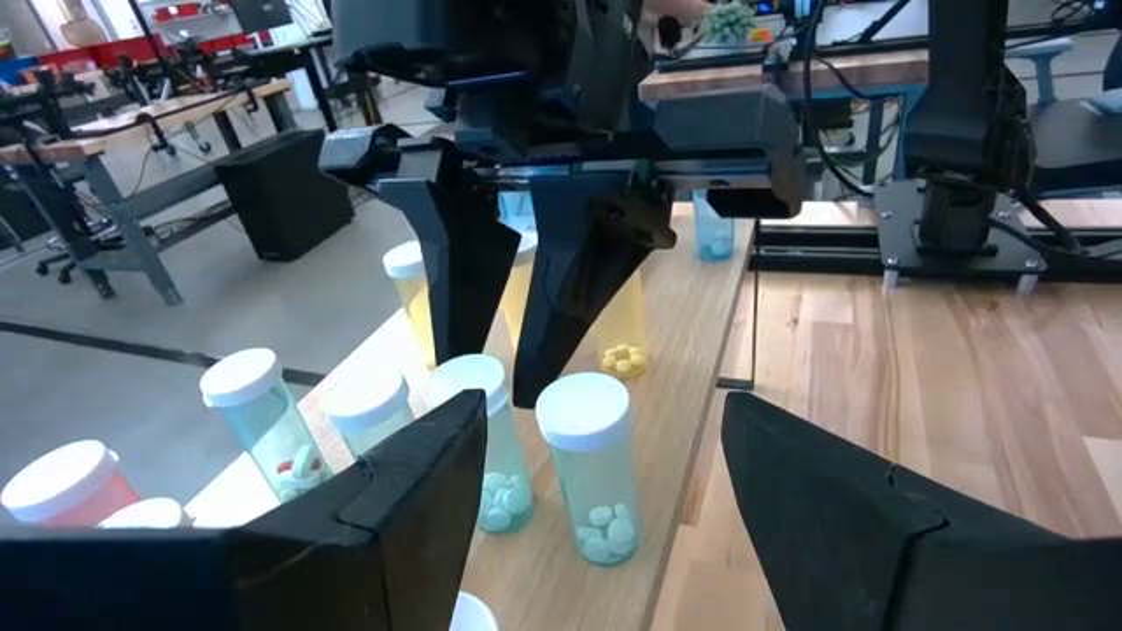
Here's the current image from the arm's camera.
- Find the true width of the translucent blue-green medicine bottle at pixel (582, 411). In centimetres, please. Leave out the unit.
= 2.2
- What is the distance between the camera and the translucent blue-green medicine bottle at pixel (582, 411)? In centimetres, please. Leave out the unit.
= 15.5
